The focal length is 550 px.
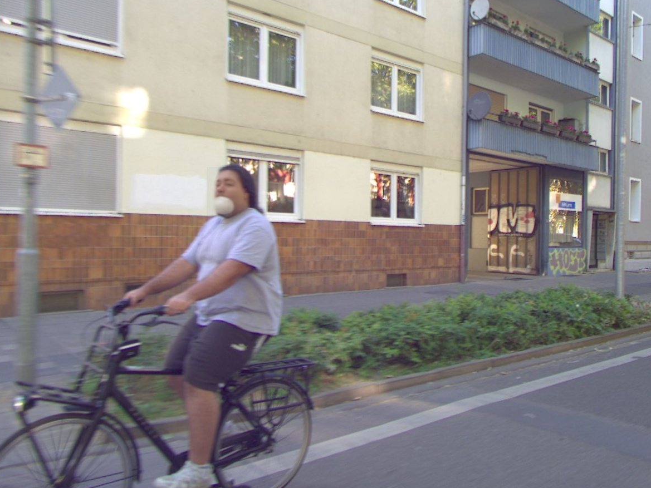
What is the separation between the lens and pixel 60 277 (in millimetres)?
9519

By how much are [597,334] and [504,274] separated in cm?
972

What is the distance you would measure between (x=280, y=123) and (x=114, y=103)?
137 inches

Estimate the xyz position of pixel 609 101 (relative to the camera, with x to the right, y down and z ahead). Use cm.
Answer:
(1173, -565, 2208)

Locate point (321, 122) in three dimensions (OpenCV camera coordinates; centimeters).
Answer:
(-7, -272, 1279)

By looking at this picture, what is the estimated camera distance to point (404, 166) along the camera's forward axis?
47.9ft

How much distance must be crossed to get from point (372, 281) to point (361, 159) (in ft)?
9.70

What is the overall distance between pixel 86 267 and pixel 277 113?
16.3 feet

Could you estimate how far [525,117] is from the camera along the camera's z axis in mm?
16786

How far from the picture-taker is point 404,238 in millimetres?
14500

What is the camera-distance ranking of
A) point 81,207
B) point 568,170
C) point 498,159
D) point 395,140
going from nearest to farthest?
point 81,207 < point 395,140 < point 498,159 < point 568,170

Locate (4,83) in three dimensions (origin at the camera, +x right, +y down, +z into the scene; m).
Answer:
(-5.03, -2.44, 8.95)

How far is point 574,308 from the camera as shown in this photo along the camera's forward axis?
29.2 ft

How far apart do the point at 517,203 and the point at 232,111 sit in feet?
40.3

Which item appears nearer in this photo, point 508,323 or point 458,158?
point 508,323

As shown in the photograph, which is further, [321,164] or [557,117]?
[557,117]

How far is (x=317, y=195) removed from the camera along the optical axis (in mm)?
12785

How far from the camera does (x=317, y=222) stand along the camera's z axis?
12.7 meters

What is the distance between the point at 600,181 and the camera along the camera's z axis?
70.0ft

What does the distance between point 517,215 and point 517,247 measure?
1115mm

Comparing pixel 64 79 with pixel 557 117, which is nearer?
pixel 64 79

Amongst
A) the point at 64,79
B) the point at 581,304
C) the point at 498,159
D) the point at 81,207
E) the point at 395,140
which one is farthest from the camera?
the point at 498,159

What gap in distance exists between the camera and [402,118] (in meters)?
14.4
